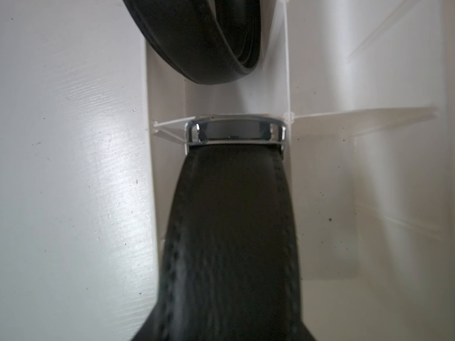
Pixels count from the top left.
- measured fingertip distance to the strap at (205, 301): 4.9 cm
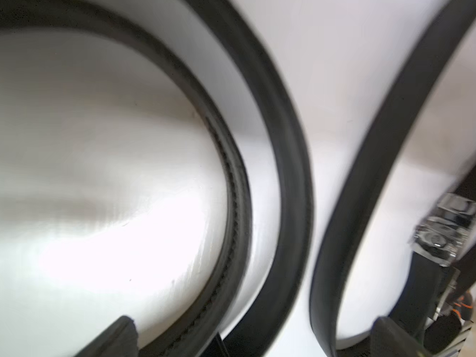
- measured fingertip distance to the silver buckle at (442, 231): 27.5 cm
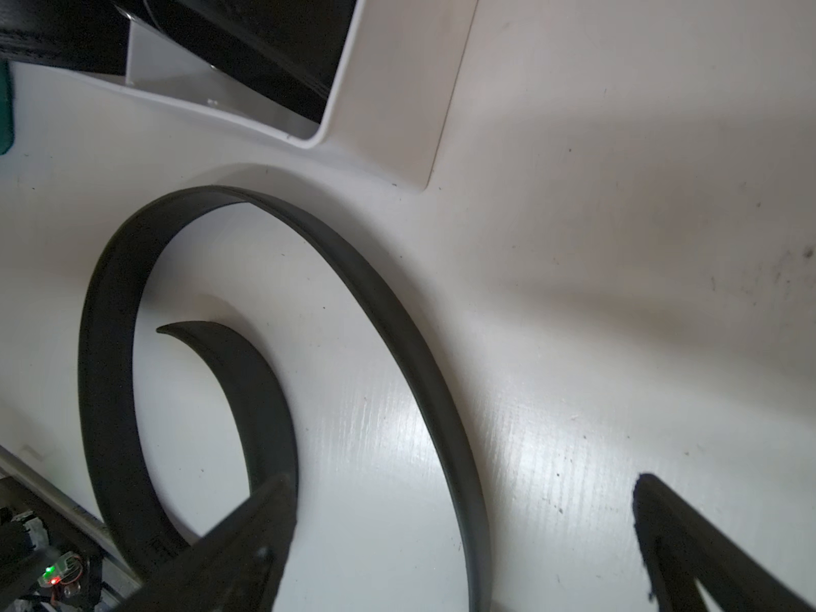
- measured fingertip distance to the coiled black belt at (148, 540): 34.4 cm
